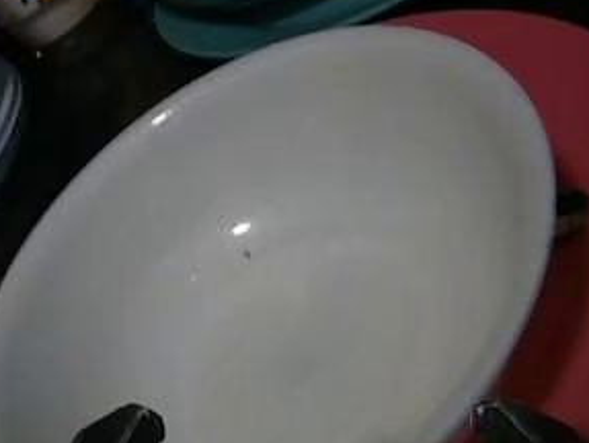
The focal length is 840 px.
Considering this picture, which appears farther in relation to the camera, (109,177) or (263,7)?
(263,7)

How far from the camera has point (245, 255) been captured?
25.8 centimetres

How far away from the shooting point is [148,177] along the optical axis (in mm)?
255

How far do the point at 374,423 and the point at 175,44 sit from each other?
0.775ft

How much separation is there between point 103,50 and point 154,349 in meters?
0.273

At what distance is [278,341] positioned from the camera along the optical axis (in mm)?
236

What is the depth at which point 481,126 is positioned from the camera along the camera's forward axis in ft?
0.658

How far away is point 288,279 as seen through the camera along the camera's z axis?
24.7 centimetres

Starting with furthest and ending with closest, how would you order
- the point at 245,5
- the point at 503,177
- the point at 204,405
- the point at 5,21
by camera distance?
1. the point at 5,21
2. the point at 245,5
3. the point at 204,405
4. the point at 503,177

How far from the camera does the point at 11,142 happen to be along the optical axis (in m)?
0.439

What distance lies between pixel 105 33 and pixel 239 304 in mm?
286

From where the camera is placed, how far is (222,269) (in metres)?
0.258

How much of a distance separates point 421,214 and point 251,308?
58 millimetres

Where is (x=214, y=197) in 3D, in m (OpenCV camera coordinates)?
(-0.025, -0.007, 0.258)

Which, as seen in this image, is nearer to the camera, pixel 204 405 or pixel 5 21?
pixel 204 405

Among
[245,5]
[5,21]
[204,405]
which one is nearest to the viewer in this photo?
[204,405]

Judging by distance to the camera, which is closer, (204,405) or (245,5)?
(204,405)

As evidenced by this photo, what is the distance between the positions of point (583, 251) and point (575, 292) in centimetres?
1.2

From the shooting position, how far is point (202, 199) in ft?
0.845

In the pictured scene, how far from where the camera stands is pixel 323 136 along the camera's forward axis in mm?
243

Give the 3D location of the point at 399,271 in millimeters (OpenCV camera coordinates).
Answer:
(28, 14, 229)

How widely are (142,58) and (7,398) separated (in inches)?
10.37

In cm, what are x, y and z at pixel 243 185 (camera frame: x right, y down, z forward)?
(-1.6, -1.1, 25.6)
